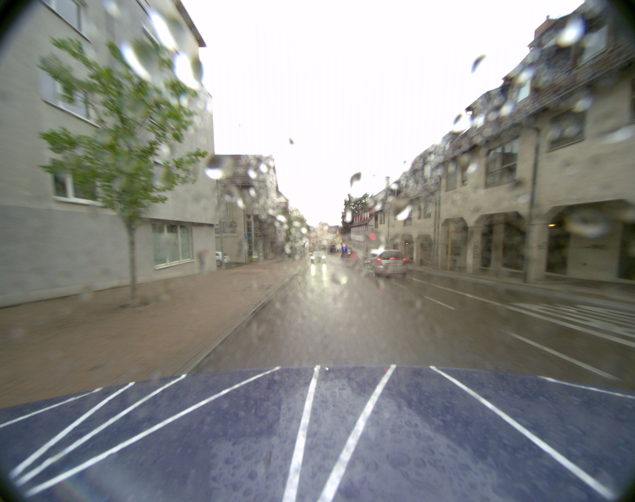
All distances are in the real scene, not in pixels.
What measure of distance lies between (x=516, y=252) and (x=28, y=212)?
68.3ft

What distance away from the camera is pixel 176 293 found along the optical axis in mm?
8207

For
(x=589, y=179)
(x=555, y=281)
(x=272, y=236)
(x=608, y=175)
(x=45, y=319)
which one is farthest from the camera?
(x=272, y=236)

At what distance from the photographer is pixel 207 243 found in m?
15.4

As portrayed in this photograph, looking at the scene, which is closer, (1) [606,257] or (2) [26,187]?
(2) [26,187]

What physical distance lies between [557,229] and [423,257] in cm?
1382

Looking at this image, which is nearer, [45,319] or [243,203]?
[45,319]

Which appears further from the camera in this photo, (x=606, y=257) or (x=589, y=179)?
(x=606, y=257)

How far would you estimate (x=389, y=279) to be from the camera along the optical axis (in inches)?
434

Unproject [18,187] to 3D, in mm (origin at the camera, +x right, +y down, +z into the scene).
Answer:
(-7626, -1662, 5666)

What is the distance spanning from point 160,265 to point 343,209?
188ft

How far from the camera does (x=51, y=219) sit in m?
6.36

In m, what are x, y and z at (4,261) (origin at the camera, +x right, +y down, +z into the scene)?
(-7.63, 0.18, 5.42)

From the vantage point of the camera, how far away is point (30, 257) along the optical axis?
5879 mm

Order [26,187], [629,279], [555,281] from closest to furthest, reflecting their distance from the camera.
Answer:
[26,187] → [629,279] → [555,281]

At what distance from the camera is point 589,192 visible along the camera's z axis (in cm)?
738

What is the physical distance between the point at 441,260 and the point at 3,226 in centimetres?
1991

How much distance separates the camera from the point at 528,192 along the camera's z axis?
9.50 m

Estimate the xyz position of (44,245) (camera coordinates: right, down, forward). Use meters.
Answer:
(-7.62, -0.22, 6.21)

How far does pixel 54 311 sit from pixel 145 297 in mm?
2034

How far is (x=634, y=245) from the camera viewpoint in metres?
8.43

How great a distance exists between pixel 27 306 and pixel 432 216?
805 inches

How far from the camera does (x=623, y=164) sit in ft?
21.5
